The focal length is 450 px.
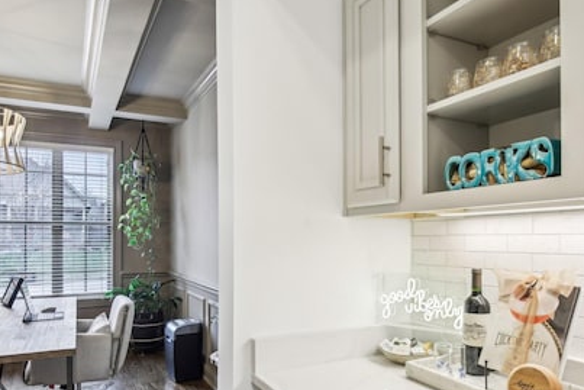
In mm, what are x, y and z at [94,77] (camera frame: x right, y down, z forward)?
(-1686, -990, 3925)

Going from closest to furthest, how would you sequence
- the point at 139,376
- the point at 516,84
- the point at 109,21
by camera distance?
the point at 516,84, the point at 109,21, the point at 139,376

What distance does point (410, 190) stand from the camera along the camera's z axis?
4.61ft

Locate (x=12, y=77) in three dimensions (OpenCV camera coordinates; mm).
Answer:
(-2704, -1120, 4433)

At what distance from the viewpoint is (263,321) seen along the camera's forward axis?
5.01 feet

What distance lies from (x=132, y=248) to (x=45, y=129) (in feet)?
5.61

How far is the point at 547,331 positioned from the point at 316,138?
3.16 feet

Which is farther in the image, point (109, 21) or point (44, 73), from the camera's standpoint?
point (44, 73)

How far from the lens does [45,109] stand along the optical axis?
5.08 metres

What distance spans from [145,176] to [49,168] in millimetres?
1170

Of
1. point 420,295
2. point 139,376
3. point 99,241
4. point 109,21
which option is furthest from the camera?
point 99,241

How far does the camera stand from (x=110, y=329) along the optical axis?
3.07 meters

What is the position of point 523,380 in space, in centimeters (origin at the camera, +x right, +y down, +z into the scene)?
(58, 46, 109)

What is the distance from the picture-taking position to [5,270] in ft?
16.8

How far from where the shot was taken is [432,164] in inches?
54.9

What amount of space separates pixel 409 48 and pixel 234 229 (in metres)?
0.80

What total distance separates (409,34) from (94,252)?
5.11 meters

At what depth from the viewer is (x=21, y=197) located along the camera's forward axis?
17.4ft

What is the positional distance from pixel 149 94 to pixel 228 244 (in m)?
3.81

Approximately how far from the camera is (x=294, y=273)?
1.60 m

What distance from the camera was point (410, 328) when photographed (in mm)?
1662

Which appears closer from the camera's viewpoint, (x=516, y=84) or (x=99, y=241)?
(x=516, y=84)

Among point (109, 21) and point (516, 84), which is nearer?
point (516, 84)
